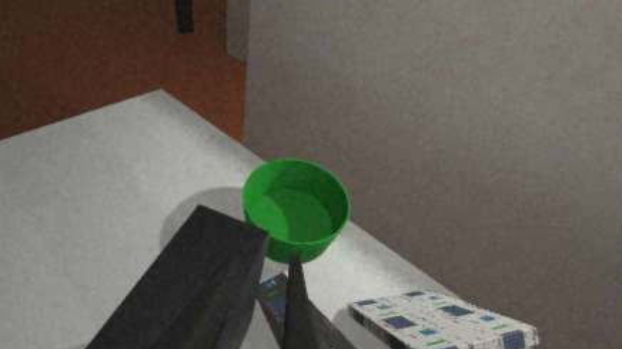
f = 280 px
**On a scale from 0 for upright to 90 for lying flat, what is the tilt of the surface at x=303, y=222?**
90 degrees

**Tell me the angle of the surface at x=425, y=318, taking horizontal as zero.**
54 degrees

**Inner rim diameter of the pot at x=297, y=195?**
14.1 cm

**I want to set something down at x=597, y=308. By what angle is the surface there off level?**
90 degrees

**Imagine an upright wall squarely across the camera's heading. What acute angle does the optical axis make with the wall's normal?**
44 degrees

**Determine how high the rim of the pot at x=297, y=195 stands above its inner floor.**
6.0 cm

